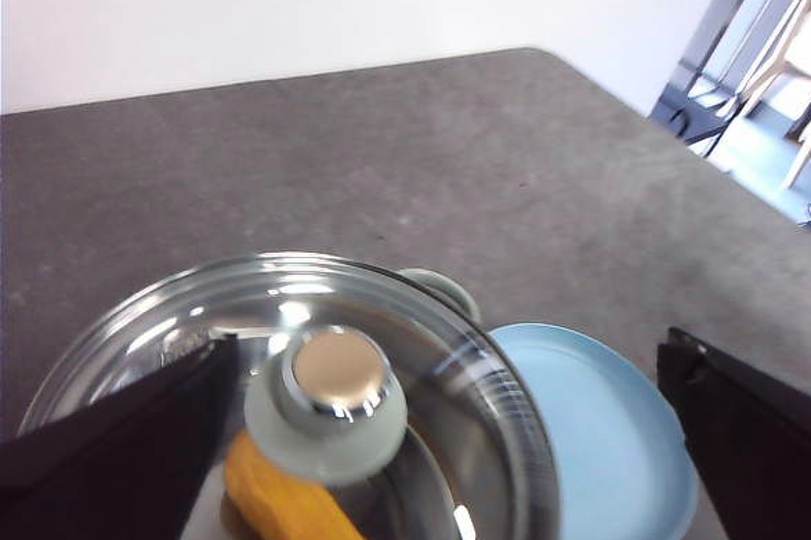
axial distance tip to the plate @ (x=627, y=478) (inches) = 11.1
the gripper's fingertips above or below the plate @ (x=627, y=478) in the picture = above
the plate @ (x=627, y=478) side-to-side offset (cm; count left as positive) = -13.4
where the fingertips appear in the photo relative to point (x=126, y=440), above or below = above
